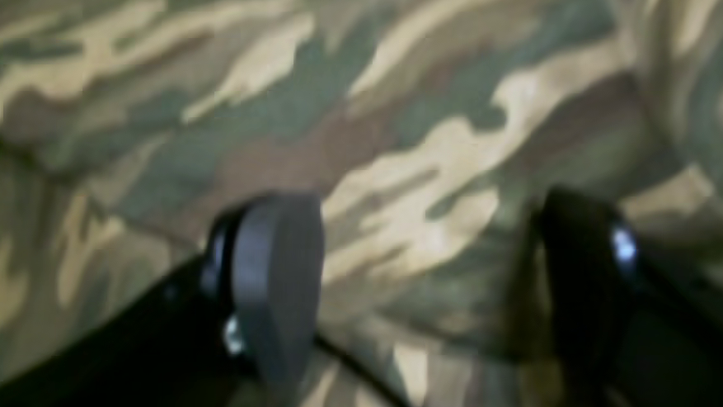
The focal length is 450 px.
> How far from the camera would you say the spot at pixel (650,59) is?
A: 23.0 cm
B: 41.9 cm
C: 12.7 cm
C
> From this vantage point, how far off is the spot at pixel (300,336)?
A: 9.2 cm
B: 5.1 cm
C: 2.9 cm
A
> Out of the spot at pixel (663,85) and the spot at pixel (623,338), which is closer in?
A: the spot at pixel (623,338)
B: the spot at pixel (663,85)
A
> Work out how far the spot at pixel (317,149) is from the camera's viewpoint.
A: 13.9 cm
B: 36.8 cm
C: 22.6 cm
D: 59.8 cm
A
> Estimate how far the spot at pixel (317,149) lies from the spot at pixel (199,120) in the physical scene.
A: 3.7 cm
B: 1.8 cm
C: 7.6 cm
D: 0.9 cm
A
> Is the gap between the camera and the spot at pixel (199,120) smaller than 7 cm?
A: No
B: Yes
A
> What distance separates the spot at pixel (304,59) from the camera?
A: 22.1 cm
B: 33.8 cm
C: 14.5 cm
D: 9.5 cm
C
